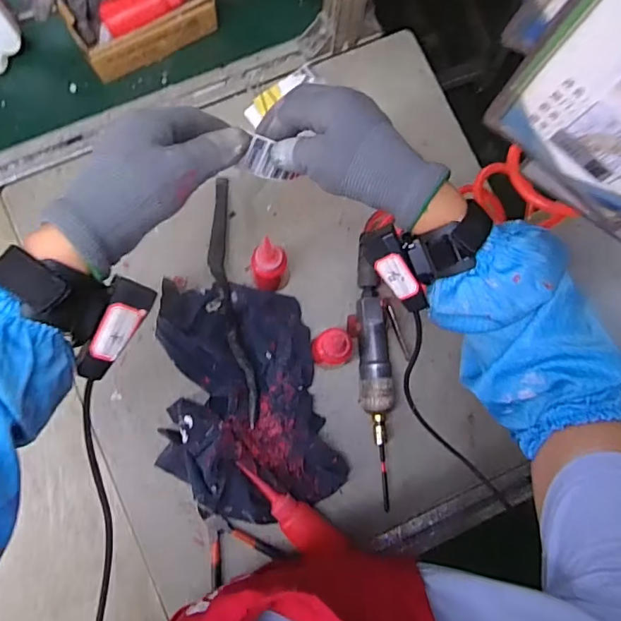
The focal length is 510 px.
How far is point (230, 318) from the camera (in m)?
0.633
